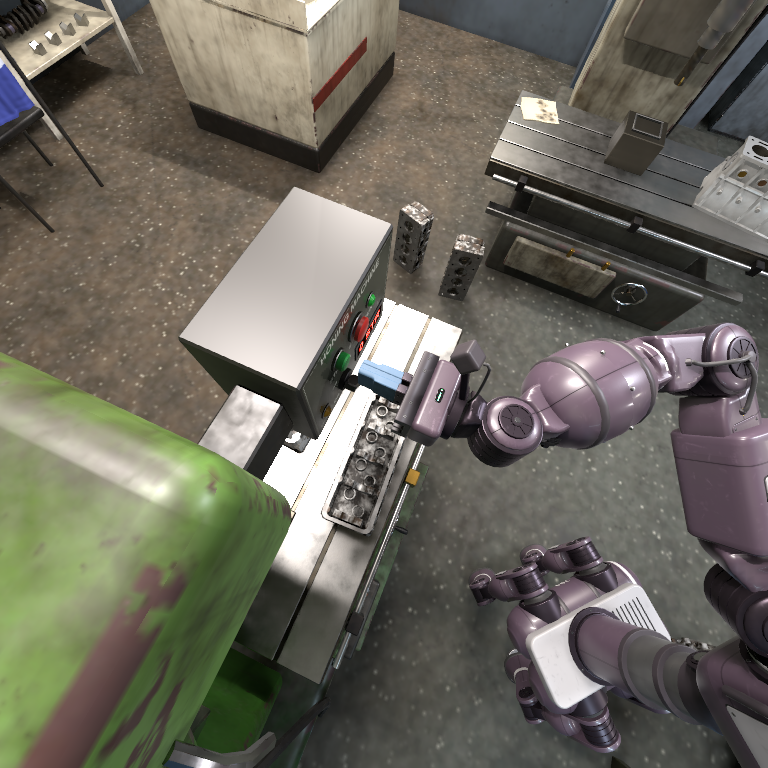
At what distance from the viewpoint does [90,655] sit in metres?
0.190

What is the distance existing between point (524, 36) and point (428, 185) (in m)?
2.079

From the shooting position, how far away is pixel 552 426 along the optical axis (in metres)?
0.416

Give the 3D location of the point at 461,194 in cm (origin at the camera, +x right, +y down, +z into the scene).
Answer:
(55.4, -135.6, 263.2)

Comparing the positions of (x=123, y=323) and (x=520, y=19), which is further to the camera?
(x=520, y=19)

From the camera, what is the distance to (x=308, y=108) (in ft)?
7.251

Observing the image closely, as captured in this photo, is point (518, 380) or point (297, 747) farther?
point (518, 380)

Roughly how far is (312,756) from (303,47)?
3241mm

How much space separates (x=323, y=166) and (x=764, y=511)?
286.7 cm

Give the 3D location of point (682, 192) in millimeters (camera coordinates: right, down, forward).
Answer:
(1524, -978, 1879)

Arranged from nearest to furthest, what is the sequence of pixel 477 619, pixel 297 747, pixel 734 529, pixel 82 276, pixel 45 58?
pixel 734 529, pixel 297 747, pixel 477 619, pixel 82 276, pixel 45 58

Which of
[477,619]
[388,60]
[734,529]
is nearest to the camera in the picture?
[734,529]

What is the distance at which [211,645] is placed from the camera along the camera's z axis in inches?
12.73

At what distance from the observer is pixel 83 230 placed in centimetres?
227.3

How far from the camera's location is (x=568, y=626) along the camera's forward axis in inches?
43.93

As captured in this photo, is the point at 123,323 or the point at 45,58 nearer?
the point at 123,323

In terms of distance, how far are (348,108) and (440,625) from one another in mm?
3200

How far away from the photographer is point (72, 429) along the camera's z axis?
23.3 centimetres

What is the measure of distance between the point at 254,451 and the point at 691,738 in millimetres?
2282

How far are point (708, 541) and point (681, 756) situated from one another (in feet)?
5.751

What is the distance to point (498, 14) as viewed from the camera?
327.2 centimetres

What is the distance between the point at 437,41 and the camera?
3.363 m

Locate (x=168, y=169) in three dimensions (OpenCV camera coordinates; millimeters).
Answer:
(-1475, -1469, 2519)
